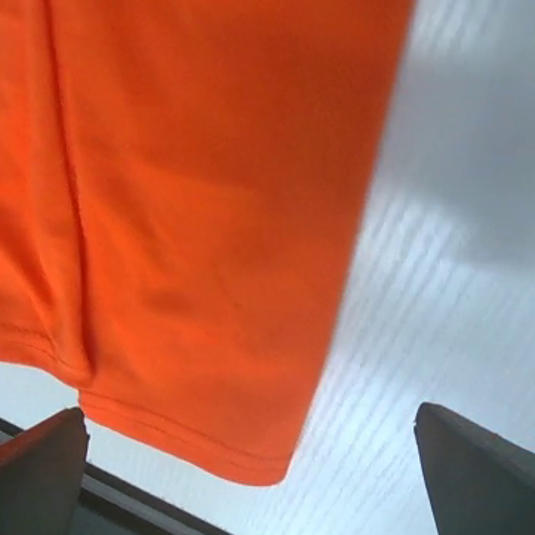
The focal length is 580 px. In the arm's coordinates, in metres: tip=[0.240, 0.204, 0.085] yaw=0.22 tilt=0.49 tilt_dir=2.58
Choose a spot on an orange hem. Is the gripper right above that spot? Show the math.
Orange hem: at (183, 434)
Going straight down, the gripper lands at: (325, 293)
Offset right in the image: about -0.058 m
Offset up in the image: about -0.074 m
Image right, in the arm's axes = (cos(yaw), sin(yaw)) = (cos(0.22), sin(0.22)) = (0.976, 0.218)
Image up, in the arm's axes = (-sin(yaw), cos(yaw)) = (-0.218, 0.976)
Move = offset right * image right + offset up * image up = -0.058 * (0.976, 0.218) + (-0.074) * (-0.218, 0.976) = (-0.040, -0.085) m
Target = tip + move = (0.240, 0.204) + (-0.040, -0.085) = (0.200, 0.119) m
Distance to move = sqrt((-0.040)^2 + (-0.085)^2) = 0.094 m
Lined up (within 0.02 m)? 0.094 >= 0.02, so no
